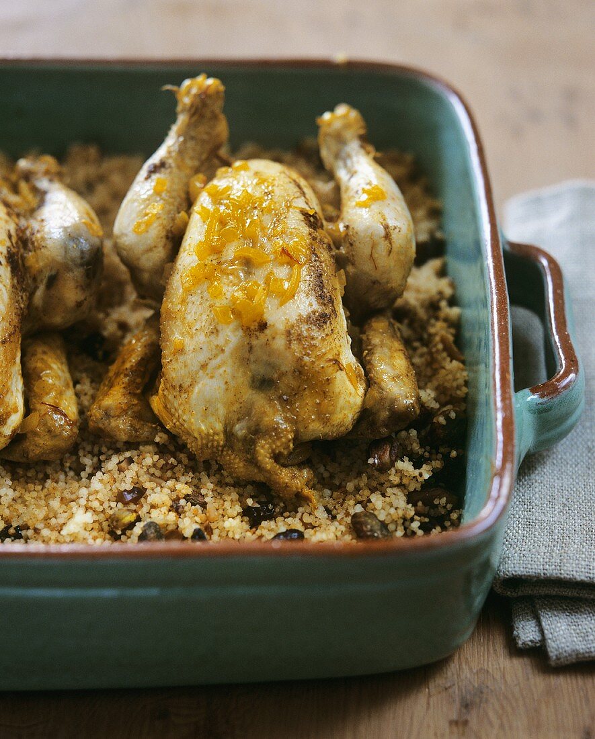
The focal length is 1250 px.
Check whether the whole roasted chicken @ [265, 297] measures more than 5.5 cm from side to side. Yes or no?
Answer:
Yes.
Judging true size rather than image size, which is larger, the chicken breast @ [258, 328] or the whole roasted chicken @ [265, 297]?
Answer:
whole roasted chicken
